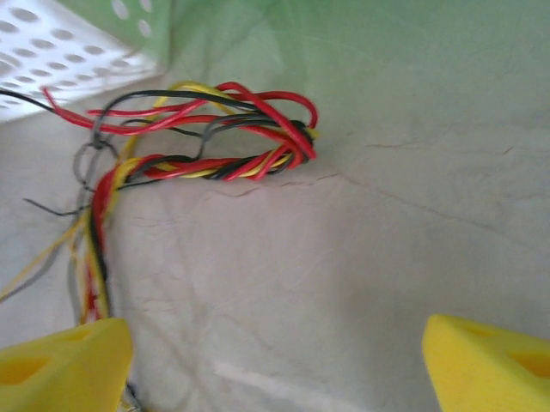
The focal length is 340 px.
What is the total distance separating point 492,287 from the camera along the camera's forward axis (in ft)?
0.38

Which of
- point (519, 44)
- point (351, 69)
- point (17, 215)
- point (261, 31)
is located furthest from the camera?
point (17, 215)

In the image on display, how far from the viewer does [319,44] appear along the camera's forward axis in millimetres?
153

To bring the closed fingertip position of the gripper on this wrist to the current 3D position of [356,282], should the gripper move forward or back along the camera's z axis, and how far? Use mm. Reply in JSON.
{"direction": "forward", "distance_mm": 43}

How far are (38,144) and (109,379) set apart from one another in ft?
0.75

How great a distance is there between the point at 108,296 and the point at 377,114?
169 millimetres

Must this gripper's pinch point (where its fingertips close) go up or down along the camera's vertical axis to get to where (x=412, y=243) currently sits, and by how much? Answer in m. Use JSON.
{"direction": "up", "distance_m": 0.021}

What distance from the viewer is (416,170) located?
5.11 inches

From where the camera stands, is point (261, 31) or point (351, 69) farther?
point (261, 31)

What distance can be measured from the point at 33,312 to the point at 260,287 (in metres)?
0.18

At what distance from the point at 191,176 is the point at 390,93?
0.10 metres

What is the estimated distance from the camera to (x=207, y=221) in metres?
0.17

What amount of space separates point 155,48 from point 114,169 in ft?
0.23

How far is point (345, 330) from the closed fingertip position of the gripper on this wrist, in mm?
54

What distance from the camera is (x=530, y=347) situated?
0.07 m

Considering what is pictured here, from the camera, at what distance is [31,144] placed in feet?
0.82

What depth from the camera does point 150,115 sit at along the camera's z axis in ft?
0.59

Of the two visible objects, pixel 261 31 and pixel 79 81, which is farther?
pixel 79 81

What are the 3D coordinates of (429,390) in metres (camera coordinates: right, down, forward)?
(0.057, 0.066, 0.120)

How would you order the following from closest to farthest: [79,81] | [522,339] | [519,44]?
1. [522,339]
2. [519,44]
3. [79,81]

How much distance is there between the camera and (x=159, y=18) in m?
0.18

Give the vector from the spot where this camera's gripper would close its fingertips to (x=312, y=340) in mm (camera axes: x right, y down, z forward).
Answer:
(16, 21, 48)

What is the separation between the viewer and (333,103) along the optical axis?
14.8cm

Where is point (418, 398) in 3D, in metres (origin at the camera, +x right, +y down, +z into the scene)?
(0.054, 0.070, 0.122)

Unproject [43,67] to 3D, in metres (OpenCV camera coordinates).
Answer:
(-0.118, -0.073, 0.173)

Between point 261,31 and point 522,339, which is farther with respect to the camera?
point 261,31

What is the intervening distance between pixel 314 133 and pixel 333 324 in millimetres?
79
